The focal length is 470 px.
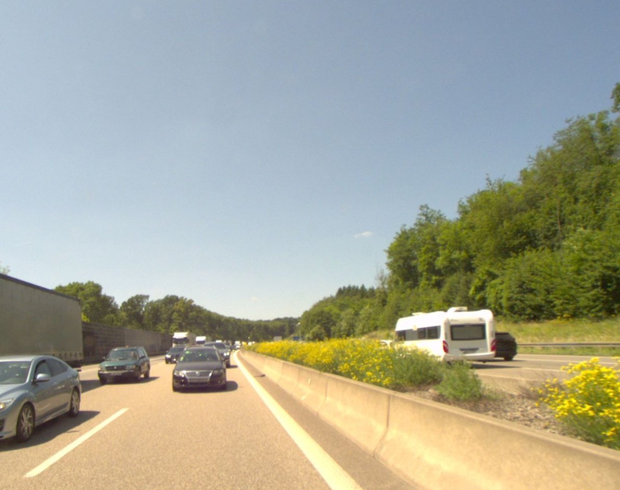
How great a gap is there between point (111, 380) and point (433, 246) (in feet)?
204

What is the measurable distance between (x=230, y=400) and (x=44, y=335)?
8.78m

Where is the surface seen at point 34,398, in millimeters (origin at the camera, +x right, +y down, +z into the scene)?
(-4855, 2613, 7221)

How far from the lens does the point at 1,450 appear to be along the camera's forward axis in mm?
6424

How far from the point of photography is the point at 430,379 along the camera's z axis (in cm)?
814

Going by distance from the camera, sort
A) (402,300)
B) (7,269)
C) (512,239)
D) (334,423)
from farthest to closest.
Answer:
(402,300) → (512,239) → (7,269) → (334,423)

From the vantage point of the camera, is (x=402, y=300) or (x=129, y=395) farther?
(x=402, y=300)

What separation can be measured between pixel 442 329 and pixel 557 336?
22.8m

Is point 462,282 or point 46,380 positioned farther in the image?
point 462,282

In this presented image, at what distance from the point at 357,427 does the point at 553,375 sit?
13610 mm

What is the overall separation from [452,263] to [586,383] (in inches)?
2621

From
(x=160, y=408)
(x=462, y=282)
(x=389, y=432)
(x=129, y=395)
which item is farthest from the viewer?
(x=462, y=282)

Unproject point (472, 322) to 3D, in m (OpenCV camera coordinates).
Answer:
(5.87, 3.07, 19.05)

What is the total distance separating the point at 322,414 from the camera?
348 inches

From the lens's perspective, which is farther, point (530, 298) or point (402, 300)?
point (402, 300)

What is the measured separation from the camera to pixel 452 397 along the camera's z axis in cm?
638

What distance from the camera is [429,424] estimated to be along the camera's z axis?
15.3 feet

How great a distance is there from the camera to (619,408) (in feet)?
11.8

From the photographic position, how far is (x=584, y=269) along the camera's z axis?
139ft

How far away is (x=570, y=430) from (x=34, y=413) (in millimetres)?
7652

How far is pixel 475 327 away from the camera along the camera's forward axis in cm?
1891

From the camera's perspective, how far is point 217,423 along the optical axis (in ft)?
29.6

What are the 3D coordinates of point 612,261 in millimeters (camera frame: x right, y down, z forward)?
(21050, 1785, 39350)
